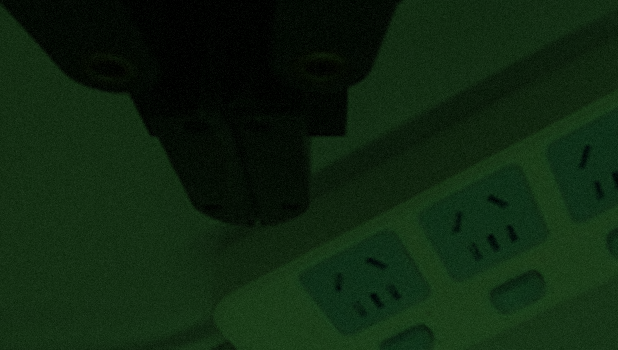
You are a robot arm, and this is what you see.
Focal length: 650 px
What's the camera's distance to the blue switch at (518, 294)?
About 215 mm from the camera.
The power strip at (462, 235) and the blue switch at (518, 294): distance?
It comes to 34 mm.
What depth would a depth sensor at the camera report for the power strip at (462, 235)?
It's roughly 202 mm from the lens.
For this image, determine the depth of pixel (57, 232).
Its depth is about 221 mm.
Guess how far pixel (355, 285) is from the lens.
I'd say 208 mm.
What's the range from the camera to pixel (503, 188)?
Looks like 194 mm.
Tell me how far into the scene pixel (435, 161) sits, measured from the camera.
200 mm from the camera.
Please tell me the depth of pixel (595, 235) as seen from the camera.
208 mm or so.
